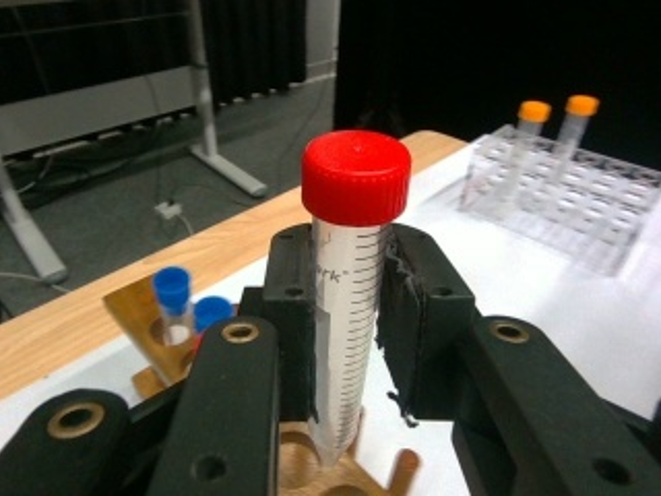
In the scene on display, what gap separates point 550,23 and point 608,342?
37.33 inches

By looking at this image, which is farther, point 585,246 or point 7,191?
point 7,191

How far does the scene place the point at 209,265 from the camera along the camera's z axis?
42.4cm

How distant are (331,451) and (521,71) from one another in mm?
1210

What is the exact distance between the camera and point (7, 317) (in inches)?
44.94

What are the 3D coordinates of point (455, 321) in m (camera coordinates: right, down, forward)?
(0.020, 0.012, 0.074)

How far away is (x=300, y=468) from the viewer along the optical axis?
0.170m

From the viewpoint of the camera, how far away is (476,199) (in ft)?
1.534

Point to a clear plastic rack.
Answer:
(573, 187)

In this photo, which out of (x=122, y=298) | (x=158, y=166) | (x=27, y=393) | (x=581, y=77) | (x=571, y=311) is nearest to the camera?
(x=122, y=298)

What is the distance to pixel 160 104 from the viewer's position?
164.5cm

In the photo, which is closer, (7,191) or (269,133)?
(7,191)

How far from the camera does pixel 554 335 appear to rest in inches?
13.62

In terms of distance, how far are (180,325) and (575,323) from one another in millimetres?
302

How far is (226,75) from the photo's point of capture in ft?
7.530

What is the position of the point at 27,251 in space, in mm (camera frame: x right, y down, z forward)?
(-924, 9, 1312)

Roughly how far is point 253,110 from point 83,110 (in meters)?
1.037

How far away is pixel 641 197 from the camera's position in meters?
0.383

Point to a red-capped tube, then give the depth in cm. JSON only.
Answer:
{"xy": [348, 300], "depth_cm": 9.0}
